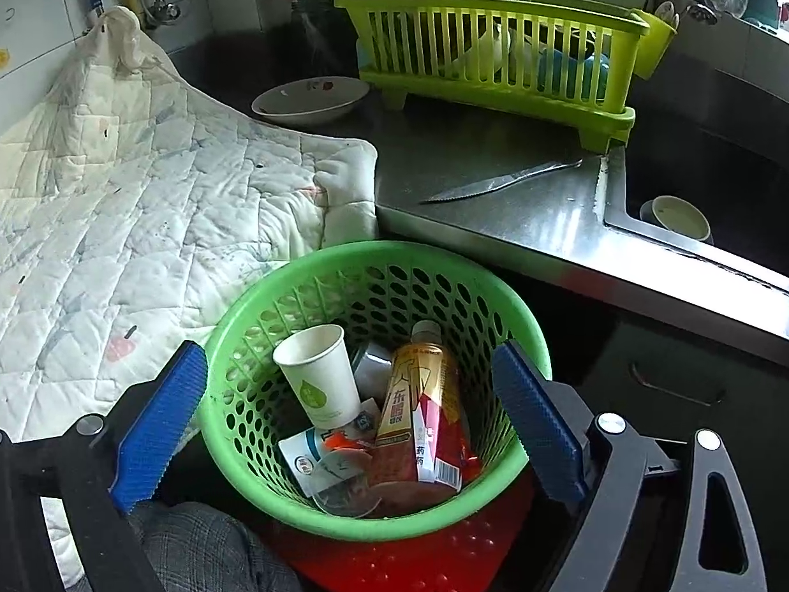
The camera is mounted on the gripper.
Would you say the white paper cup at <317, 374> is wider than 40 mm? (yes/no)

yes

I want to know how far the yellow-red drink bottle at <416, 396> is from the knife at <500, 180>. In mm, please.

234 mm

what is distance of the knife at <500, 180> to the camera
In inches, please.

15.3 in

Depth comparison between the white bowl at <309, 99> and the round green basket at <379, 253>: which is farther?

the white bowl

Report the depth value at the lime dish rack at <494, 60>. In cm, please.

43.0 cm

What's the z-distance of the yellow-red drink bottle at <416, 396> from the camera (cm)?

30.2 cm

